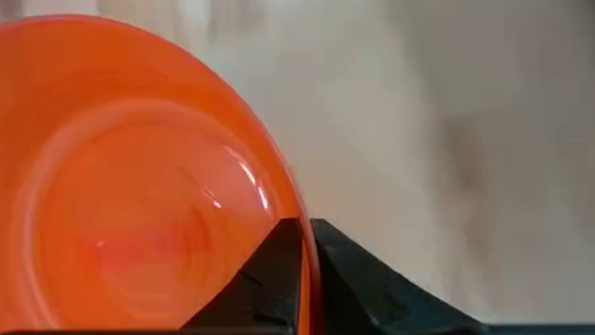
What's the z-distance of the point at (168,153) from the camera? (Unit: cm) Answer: ~14.4 centimeters.
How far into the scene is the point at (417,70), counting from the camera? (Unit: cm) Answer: ~18.1 centimeters.
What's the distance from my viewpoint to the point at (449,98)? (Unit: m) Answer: ~0.178 meters.
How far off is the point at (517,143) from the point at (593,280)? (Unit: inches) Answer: ~2.3 inches.
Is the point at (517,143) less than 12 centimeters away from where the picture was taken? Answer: No.
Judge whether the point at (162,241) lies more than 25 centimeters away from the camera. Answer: No.
